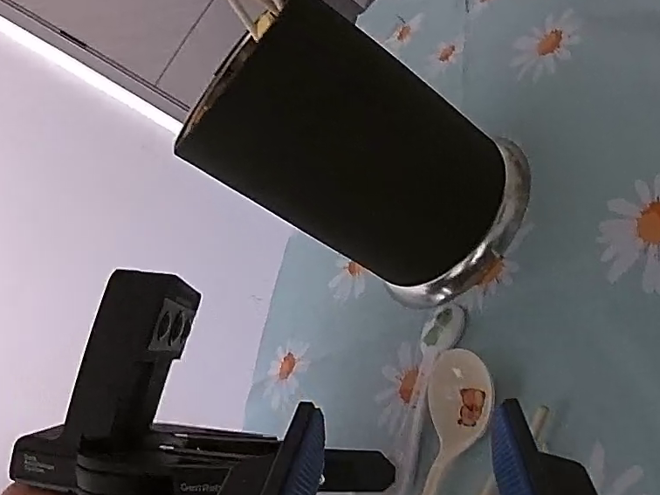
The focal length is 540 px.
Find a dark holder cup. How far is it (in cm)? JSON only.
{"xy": [310, 121], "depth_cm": 22.4}
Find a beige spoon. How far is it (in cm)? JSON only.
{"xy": [460, 381], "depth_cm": 25.6}
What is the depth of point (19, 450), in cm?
18.7
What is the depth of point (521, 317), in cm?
25.3
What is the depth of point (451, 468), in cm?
24.1
